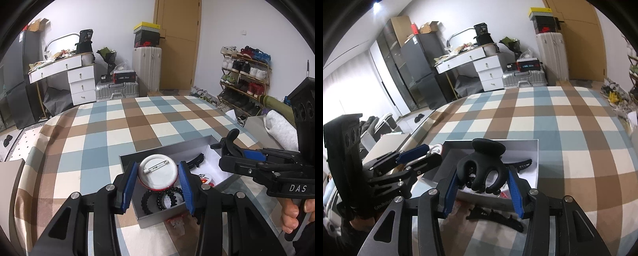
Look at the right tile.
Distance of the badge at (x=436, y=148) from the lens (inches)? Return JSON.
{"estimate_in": 7.2}
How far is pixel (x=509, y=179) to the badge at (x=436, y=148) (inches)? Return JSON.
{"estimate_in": 5.1}
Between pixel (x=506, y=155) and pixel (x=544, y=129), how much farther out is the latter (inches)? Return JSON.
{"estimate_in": 2.2}
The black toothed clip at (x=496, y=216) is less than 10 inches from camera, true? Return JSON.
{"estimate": true}
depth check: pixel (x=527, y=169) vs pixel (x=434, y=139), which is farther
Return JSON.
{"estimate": "pixel (x=434, y=139)"}
